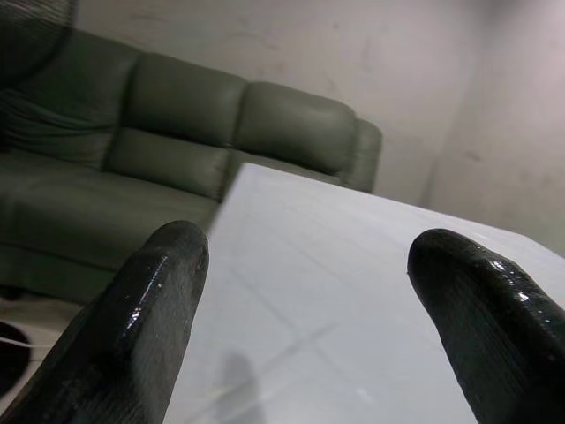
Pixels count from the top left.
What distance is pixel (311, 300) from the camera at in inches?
Estimated at 12.5 inches.
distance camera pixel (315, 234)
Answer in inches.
The camera is 19.5 inches from pixel (315, 234).
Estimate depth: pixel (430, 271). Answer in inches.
3.6 inches from the camera.
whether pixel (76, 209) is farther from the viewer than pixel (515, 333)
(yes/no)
yes
